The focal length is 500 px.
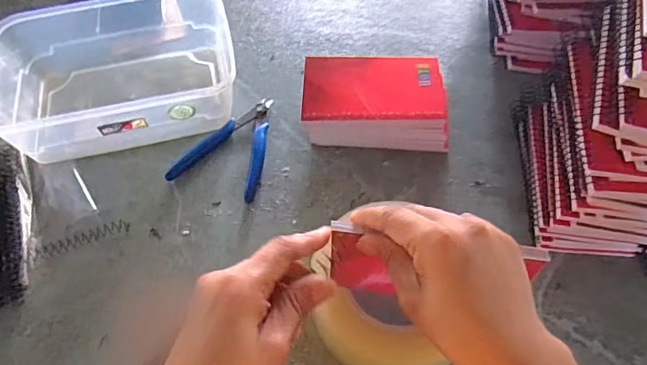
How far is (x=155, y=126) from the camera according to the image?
1.593 ft

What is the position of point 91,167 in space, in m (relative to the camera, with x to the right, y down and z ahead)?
(-0.233, -0.015, 0.500)

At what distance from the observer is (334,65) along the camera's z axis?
49.3 centimetres

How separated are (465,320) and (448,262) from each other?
0.030 meters

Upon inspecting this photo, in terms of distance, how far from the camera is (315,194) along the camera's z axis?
1.550 ft

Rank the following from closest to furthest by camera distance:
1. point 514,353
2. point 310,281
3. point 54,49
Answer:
1. point 514,353
2. point 310,281
3. point 54,49

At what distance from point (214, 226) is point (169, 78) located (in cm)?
19.5

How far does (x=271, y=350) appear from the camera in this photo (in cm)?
25.9

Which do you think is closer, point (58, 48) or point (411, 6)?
point (58, 48)

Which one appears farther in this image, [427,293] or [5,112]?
[5,112]

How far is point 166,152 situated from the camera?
1.670 feet

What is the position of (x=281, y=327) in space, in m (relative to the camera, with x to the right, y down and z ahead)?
(-0.022, 0.078, 0.268)

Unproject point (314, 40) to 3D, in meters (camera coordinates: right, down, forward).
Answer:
(-0.011, -0.169, 0.590)

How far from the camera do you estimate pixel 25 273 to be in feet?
1.411

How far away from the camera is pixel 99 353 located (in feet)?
1.302

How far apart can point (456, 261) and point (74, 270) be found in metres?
0.341

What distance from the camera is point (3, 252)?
0.434 m

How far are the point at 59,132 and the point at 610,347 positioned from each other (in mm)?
546

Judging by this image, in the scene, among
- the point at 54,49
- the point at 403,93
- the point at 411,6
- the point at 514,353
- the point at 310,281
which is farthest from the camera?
the point at 411,6

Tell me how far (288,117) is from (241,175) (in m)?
0.087

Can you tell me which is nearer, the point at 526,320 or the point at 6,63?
the point at 526,320

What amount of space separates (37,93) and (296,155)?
29.5 centimetres

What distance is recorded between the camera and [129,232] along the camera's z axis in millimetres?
454
